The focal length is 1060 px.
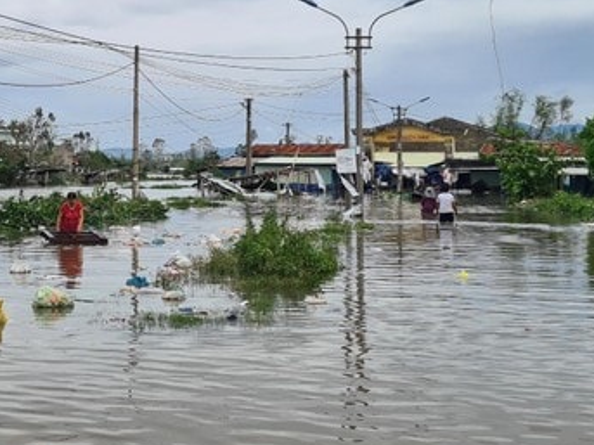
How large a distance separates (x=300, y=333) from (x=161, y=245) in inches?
577

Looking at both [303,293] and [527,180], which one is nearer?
[303,293]

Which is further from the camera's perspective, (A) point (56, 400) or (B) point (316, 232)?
(B) point (316, 232)

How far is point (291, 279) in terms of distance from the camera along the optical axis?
17.7 metres

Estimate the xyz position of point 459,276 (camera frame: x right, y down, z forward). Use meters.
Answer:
(2.86, 0.94, 19.99)

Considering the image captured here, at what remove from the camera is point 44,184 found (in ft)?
240

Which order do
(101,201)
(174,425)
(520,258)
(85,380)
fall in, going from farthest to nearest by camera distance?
(101,201), (520,258), (85,380), (174,425)

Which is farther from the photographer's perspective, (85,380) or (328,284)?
(328,284)

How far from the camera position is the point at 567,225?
3940cm

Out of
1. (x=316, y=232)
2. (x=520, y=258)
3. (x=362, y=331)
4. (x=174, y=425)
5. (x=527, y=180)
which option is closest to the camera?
(x=174, y=425)

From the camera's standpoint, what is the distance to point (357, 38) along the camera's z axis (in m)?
39.2

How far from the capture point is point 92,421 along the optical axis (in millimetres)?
8107

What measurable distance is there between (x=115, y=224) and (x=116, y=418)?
28.0 metres

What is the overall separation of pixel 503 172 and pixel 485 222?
24407 mm

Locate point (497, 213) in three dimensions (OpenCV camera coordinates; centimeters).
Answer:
(869, -46, 4902)

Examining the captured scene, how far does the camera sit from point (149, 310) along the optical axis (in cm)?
1396

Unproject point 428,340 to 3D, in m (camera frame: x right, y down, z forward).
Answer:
(1.45, 1.31, 12.58)

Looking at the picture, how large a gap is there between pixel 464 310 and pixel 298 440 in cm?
777

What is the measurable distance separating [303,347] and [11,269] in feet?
31.0

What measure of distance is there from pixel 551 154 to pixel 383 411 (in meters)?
56.4

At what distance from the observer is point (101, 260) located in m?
22.1

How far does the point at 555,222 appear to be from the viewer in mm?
41733

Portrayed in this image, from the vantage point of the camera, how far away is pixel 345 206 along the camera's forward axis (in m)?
55.3
